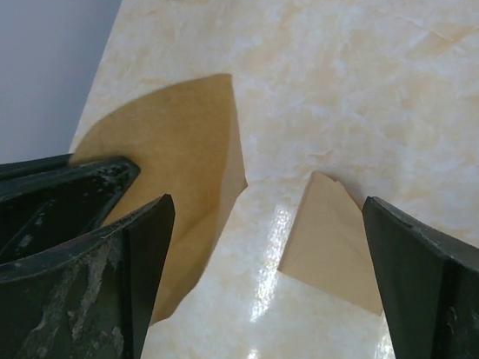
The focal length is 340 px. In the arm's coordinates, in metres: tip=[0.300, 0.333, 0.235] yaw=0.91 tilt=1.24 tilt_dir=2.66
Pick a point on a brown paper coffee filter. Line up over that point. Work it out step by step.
Brown paper coffee filter: at (177, 132)
Going straight down, the gripper lands at: (372, 242)
Gap right in the picture ≈ -0.030 m
Gap up in the picture ≈ 0.029 m
Picture right, in the arm's axes = (cos(yaw), sin(yaw)) = (cos(0.91), sin(0.91)) = (0.614, 0.790)
Picture up, in the arm's axes = (-sin(yaw), cos(yaw)) = (-0.790, 0.614)
Move = gap right × picture right + gap up × picture up = -0.030 × (0.614, 0.790) + 0.029 × (-0.790, 0.614) = (-0.041, -0.006) m
Goal = tip + move = (0.300, 0.333) + (-0.041, -0.006) = (0.259, 0.327) m
Distance to move = √((-0.041)² + (-0.006)²) = 0.041 m
Lined up before moving (within 0.02 m)? 0.041 ≥ 0.02, so no
